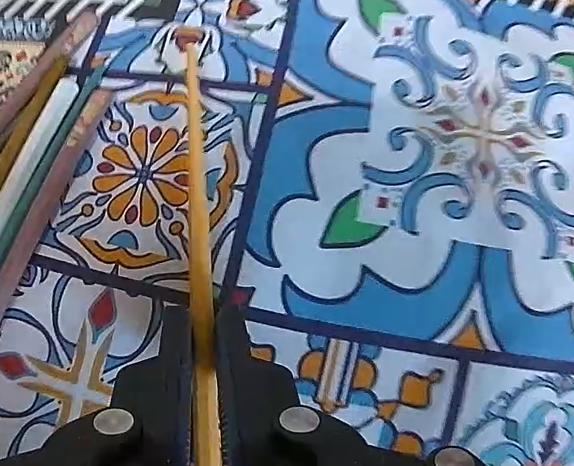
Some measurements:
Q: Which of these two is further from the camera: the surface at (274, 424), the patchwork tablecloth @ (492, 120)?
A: the patchwork tablecloth @ (492, 120)
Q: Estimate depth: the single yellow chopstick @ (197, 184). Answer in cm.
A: 13.2 centimeters
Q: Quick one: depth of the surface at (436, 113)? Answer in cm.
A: 14.6 centimeters
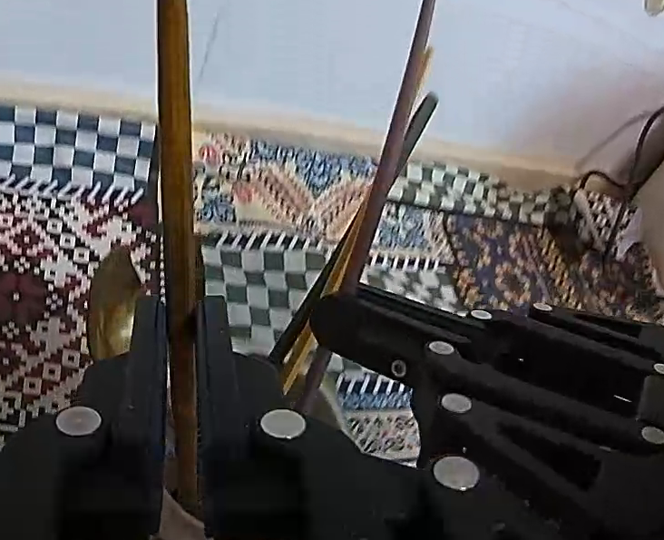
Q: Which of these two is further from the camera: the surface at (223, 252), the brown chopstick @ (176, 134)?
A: the surface at (223, 252)
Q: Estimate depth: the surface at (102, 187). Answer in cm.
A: 34.7 centimeters
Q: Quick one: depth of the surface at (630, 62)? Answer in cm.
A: 46.5 centimeters
